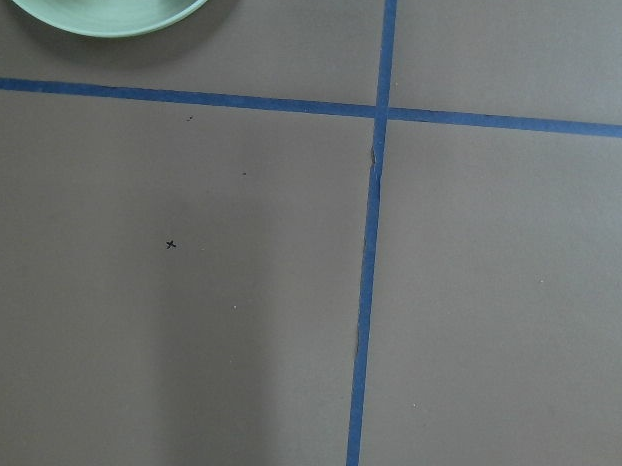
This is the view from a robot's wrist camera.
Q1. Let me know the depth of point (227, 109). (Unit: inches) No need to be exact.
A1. 15 in

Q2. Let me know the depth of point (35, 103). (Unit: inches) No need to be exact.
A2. 15 in

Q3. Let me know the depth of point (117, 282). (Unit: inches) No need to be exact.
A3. 15 in

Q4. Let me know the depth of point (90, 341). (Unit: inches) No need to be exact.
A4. 15 in

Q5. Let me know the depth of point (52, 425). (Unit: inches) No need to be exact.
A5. 15 in

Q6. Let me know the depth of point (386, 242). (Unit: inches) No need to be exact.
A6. 15 in

